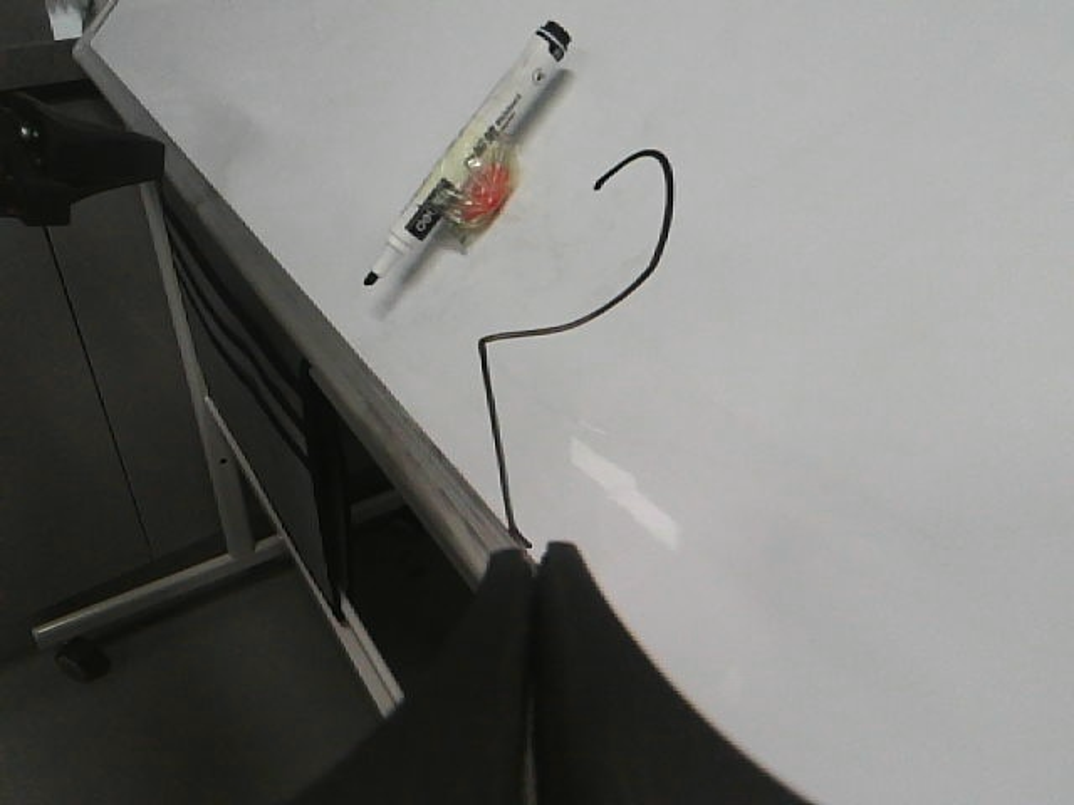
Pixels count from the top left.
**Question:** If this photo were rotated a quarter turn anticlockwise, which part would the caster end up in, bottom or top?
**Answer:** Bottom.

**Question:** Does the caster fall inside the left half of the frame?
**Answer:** Yes.

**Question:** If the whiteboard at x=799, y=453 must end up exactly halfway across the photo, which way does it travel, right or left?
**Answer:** Left.

